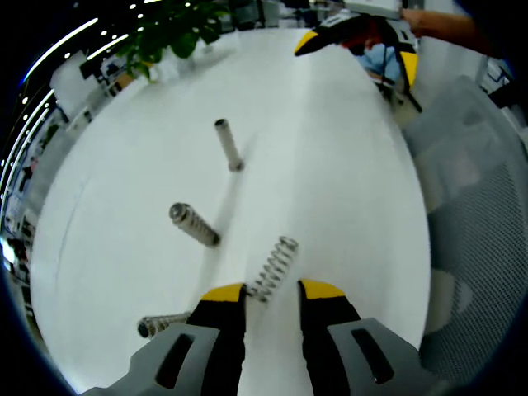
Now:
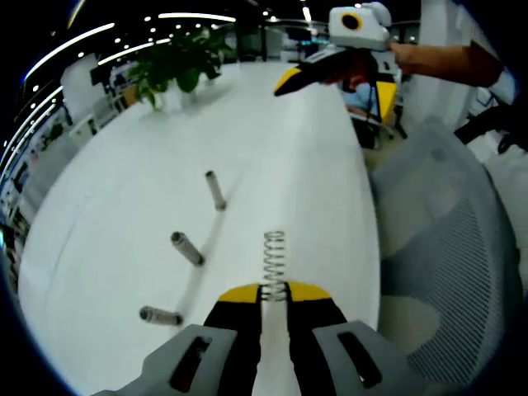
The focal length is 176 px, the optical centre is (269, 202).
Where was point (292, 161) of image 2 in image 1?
[315, 113]
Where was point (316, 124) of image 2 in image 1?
[333, 79]
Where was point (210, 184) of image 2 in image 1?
[222, 137]
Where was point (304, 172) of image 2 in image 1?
[332, 125]
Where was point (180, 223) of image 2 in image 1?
[185, 195]
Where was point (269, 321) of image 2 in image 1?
hidden
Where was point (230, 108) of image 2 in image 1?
[234, 68]
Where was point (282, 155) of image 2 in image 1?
[302, 108]
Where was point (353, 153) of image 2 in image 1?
[379, 109]
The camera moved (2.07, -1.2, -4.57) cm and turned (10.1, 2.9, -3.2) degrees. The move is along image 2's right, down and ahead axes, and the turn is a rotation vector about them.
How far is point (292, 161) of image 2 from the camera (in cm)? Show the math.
In image 1: (315, 113)
Lens distortion: too large to triangulate
Estimated depth: about 28.7 cm
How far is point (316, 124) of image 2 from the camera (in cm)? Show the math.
In image 1: (333, 79)
Lens distortion: too large to triangulate
Estimated depth: about 37.5 cm
